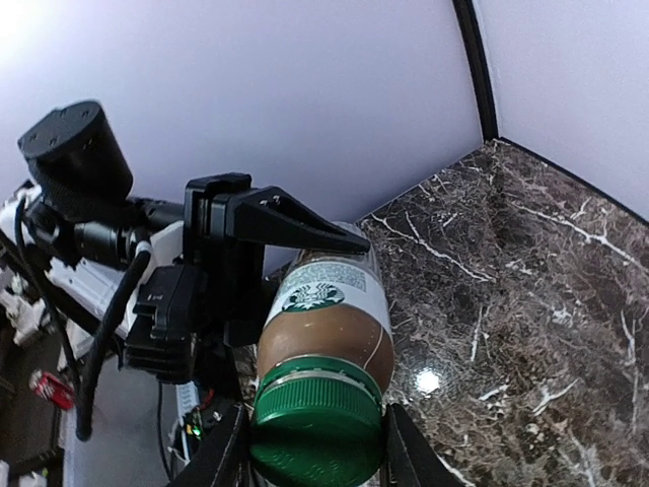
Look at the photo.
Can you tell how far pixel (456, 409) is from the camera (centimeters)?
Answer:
roughly 37.1 cm
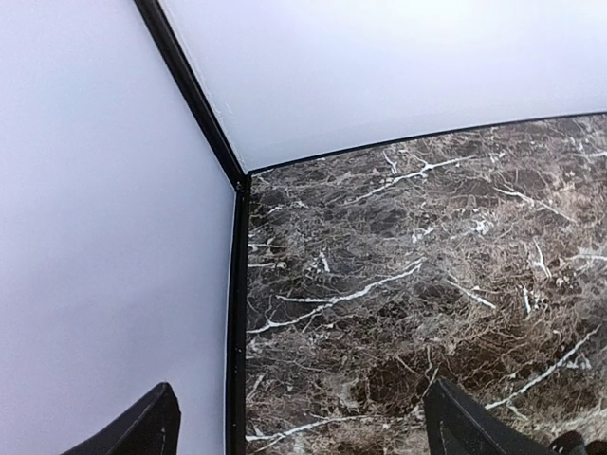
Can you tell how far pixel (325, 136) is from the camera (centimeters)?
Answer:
roughly 66.3 cm
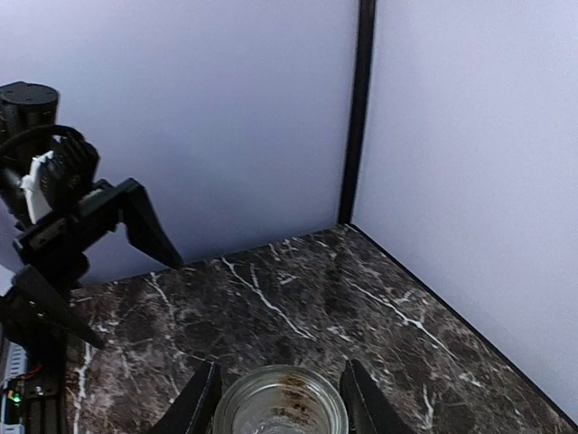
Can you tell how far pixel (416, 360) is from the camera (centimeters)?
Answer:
roughly 45.0 cm
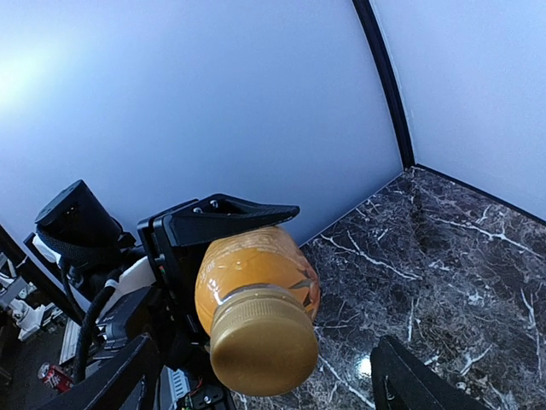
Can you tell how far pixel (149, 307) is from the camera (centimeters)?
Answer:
roughly 13.9 cm
